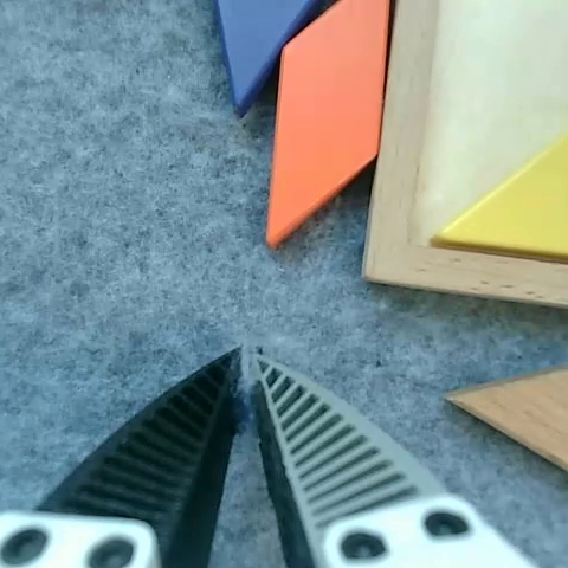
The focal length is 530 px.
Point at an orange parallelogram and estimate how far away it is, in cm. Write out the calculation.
Position in the image: (333, 62)
Edges: (277, 119), (379, 127)
Apparent size = sqrt((379 - 277)^2 + (127 - 119)^2) = 102 px
Physical size: about 2.4 cm
Distance from the camera = focal length * physical size / apparent size = 530 * 2.4 / 102 = 12.5 cm
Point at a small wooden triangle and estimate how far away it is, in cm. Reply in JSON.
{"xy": [554, 411], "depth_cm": 11.8}
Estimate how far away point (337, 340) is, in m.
0.130
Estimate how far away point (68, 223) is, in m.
0.135
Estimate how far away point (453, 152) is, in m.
0.128
